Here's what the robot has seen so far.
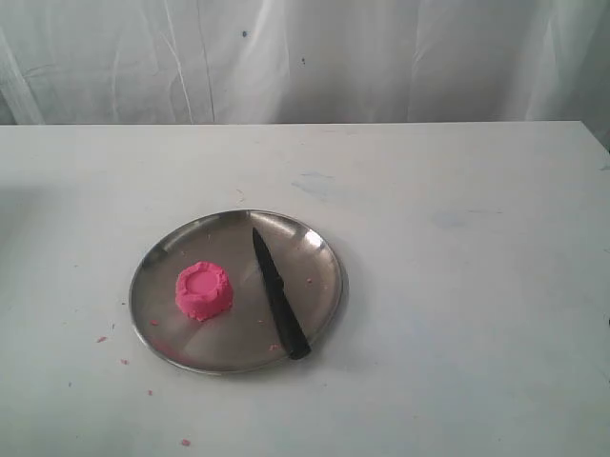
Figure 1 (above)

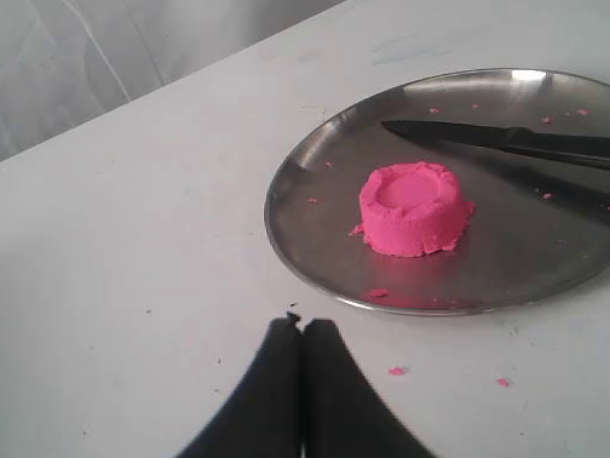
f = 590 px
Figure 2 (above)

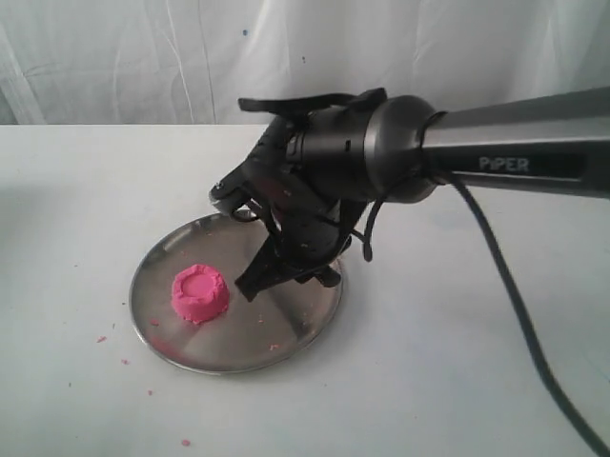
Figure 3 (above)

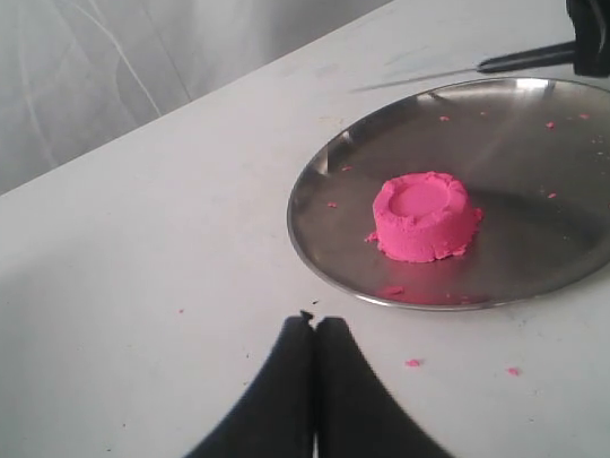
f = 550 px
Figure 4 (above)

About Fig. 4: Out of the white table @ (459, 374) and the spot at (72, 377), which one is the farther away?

The spot at (72, 377) lies farther out.

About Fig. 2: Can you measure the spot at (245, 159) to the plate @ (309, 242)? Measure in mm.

It comes to 156mm.

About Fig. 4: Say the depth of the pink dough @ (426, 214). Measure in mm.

That's 349mm.

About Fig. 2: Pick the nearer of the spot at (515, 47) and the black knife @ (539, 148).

Looks like the black knife @ (539, 148).

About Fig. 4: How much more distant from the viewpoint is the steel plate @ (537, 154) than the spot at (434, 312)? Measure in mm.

81mm farther.

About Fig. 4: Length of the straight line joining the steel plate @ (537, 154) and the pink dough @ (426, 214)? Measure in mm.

It's about 116mm.

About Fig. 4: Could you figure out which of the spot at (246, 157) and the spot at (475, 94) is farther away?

The spot at (246, 157) sits farther back.

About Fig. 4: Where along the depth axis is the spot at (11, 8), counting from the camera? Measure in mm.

The camera is 690mm from the spot at (11, 8).

